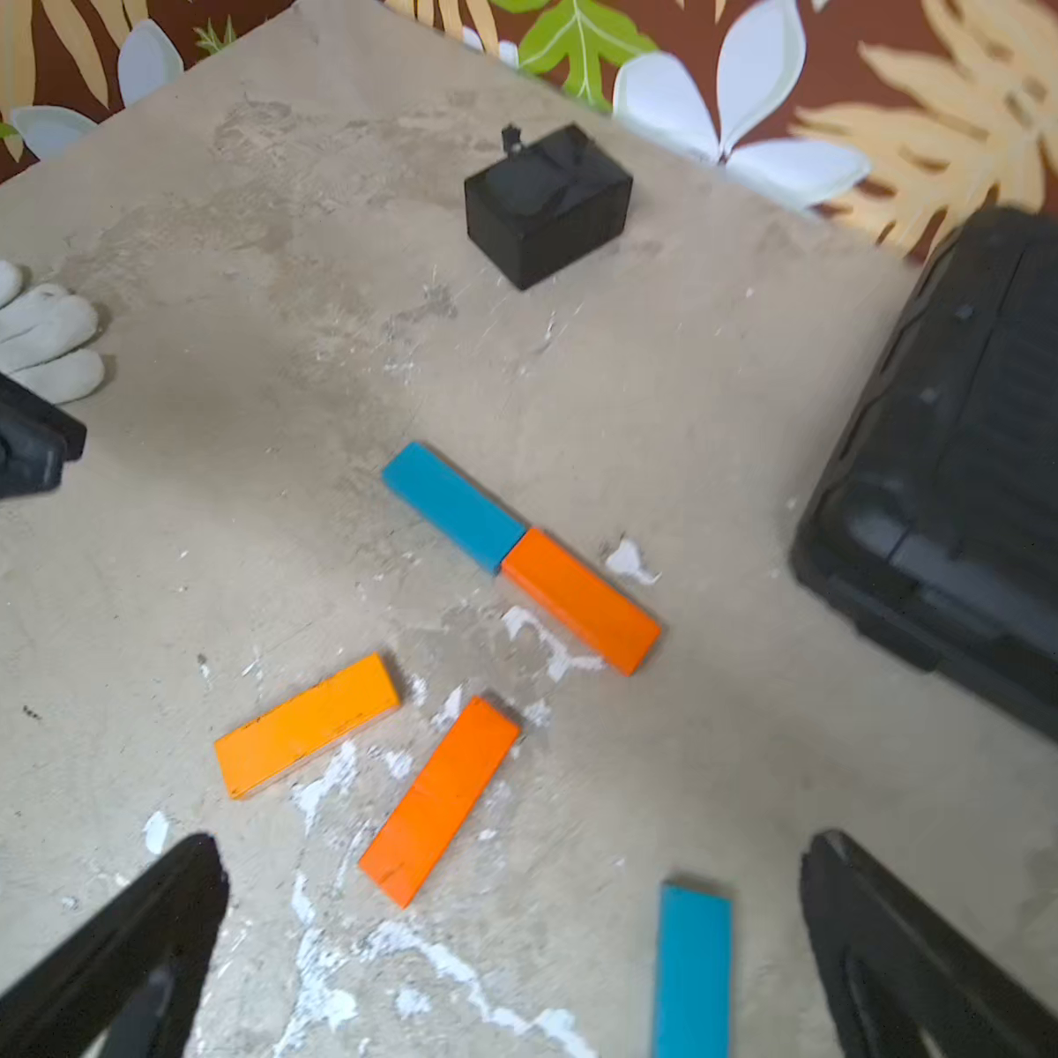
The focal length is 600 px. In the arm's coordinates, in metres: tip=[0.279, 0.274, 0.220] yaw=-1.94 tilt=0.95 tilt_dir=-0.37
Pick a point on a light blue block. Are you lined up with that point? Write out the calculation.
Light blue block: pixel (422, 479)
Going straight down, the gripper lands at: (505, 863)
Error right in the image ≈ -0.053 m
Error up in the image ≈ 0.186 m
Image right, in the arm's axes = (cos(yaw), sin(yaw)) = (cos(-1.94), sin(-1.94)) = (-0.361, -0.933)
Image up, in the arm's axes = (-sin(yaw), cos(yaw)) = (0.933, -0.361)
Move = error right × image right + error up × image up = -0.053 × (-0.361, -0.933) + 0.186 × (0.933, -0.361) = (0.193, -0.018) m
New position = tip + move = (0.279, 0.274) + (0.193, -0.018) = (0.472, 0.256) m
Distance to move = √(0.193² + (-0.018)²) = 0.194 m
Lined up (within 0.02 m)? 0.194 ≥ 0.02, so no
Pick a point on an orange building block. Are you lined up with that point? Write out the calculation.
Orange building block: pixel (435, 809)
Going straight down, the gripper lands at: (505, 863)
Error right in the image ≈ -0.034 m
Error up in the image ≈ 0.020 m
Image right, in the arm's axes = (cos(yaw), sin(yaw)) = (cos(-1.94), sin(-1.94)) = (-0.361, -0.933)
Image up, in the arm's axes = (-sin(yaw), cos(yaw)) = (0.933, -0.361)
Move = error right × image right + error up × image up = -0.034 × (-0.361, -0.933) + 0.020 × (0.933, -0.361) = (0.031, 0.025) m
New position = tip + move = (0.279, 0.274) + (0.031, 0.025) = (0.310, 0.299) m
Distance to move = √(0.031² + 0.025²) = 0.040 m
Lined up (within 0.02 m)? 0.040 ≥ 0.02, so no
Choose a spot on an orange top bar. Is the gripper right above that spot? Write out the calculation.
Orange top bar: pixel (605, 619)
Going straight down, the gripper lands at: (505, 863)
Error right in the image ≈ 0.051 m
Error up in the image ≈ 0.108 m
Image right, in the arm's axes = (cos(yaw), sin(yaw)) = (cos(-1.94), sin(-1.94)) = (-0.361, -0.933)
Image up, in the arm's axes = (-sin(yaw), cos(yaw)) = (0.933, -0.361)
Move = error right × image right + error up × image up = 0.051 × (-0.361, -0.933) + 0.108 × (0.933, -0.361) = (0.082, -0.087) m
New position = tip + move = (0.279, 0.274) + (0.082, -0.087) = (0.361, 0.187) m
Distance to move = √(0.082² + (-0.087)²) = 0.120 m
Lined up (within 0.02 m)? 0.120 ≥ 0.02, so no
